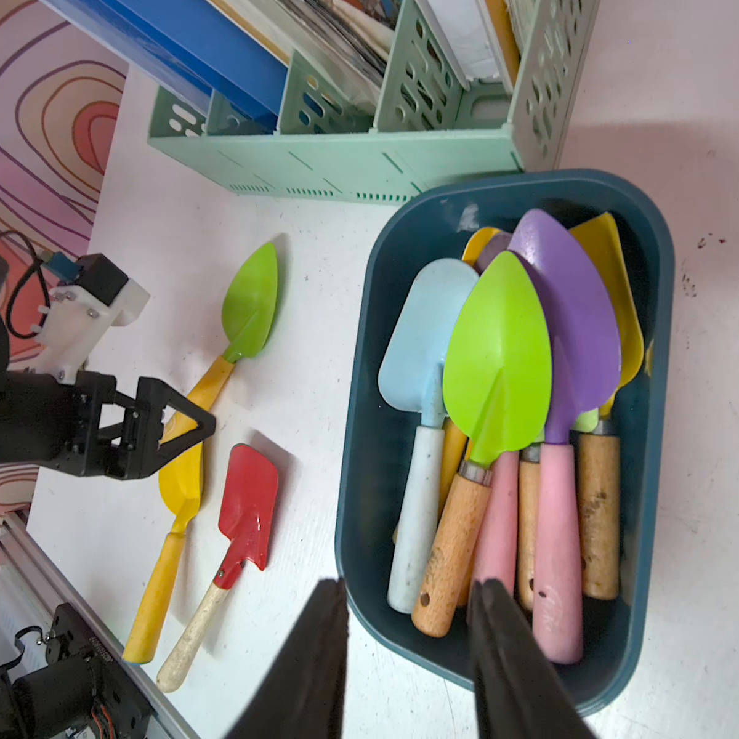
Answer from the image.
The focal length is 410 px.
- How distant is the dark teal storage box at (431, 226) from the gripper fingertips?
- 21.3 cm
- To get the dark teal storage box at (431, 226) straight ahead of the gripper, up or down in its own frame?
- up
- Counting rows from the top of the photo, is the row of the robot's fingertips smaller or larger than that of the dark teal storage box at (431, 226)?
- larger
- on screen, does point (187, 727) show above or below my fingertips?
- below
